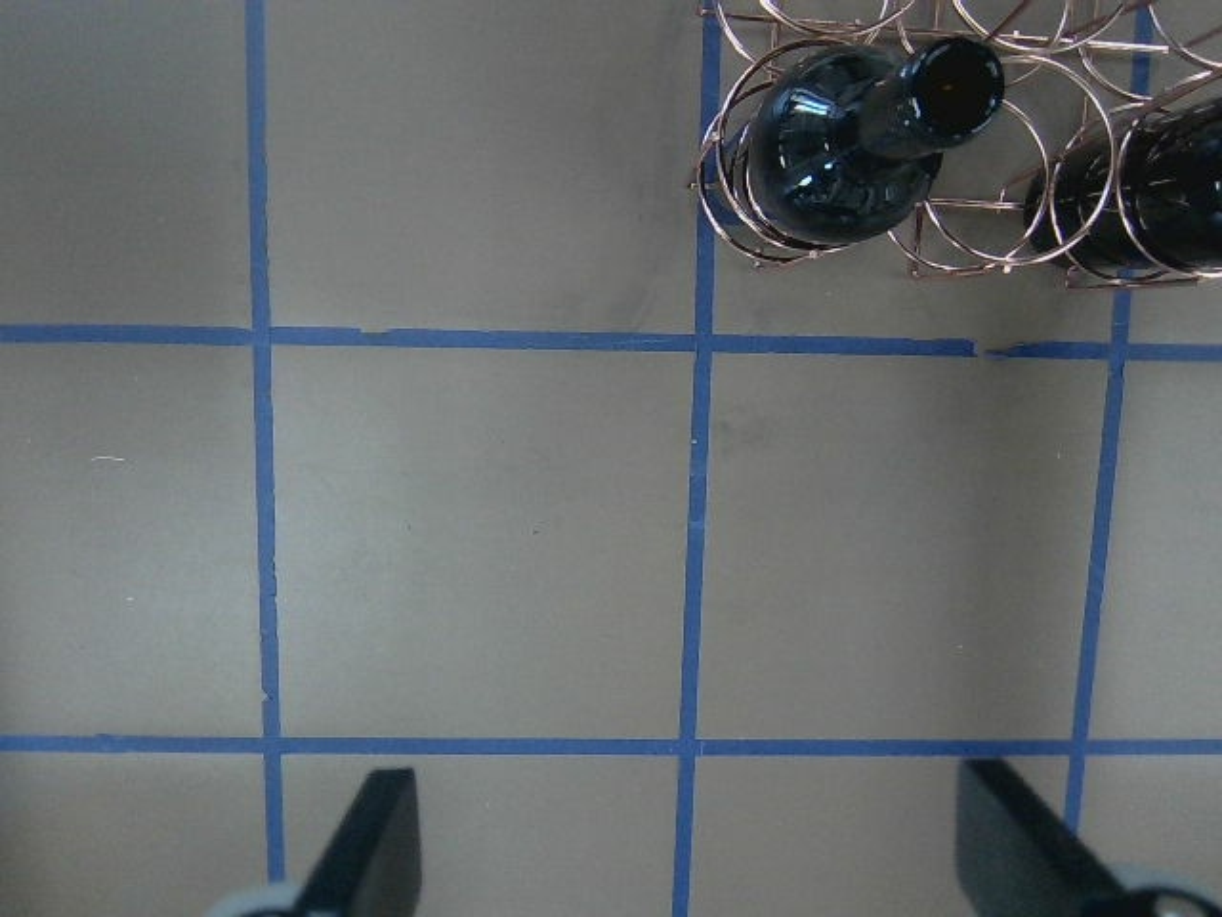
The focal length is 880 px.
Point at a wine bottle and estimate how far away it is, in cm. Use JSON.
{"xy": [850, 134], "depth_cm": 28.9}
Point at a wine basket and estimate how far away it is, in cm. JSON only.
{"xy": [1117, 65], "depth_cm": 48.2}
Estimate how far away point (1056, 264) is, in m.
0.49
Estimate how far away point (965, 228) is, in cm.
49.1
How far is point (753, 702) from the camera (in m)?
0.52
